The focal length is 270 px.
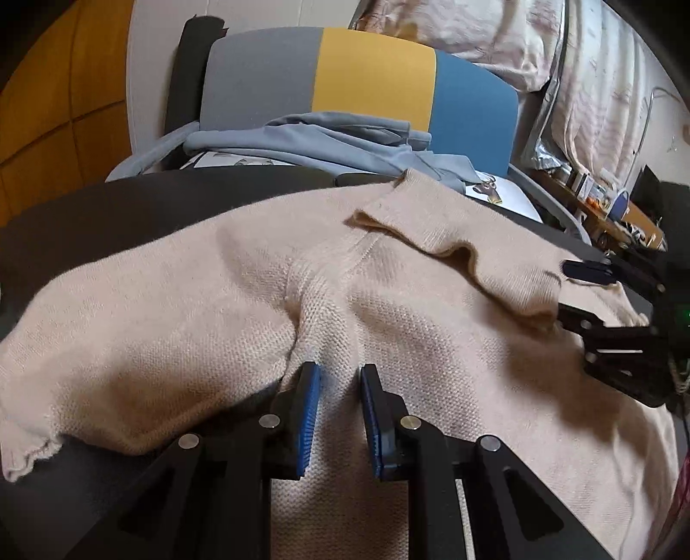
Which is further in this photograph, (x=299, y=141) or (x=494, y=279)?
(x=299, y=141)

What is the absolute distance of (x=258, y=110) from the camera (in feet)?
2.085

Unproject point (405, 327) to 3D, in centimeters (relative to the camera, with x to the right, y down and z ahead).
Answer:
(3.2, 1.3, 12.6)

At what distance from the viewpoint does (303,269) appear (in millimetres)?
148

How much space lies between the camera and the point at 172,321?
0.120 metres

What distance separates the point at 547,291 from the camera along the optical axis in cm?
15.1

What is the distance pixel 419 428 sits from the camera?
0.073 meters

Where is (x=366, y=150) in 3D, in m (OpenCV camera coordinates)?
(0.072, -0.390, 0.607)

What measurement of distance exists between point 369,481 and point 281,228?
162 millimetres

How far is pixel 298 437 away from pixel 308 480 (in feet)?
0.107

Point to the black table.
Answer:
(86, 216)

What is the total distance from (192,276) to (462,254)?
0.193 meters

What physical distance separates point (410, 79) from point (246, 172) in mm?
697

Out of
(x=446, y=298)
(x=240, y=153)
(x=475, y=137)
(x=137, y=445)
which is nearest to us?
(x=137, y=445)

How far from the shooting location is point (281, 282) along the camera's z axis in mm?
143

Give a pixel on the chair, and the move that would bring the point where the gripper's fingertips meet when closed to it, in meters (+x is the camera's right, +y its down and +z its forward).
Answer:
(370, 73), offset (0.097, -0.726, 0.452)

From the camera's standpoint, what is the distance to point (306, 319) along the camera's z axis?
0.126 meters

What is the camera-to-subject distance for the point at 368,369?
11.0cm

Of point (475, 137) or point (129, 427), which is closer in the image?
point (129, 427)
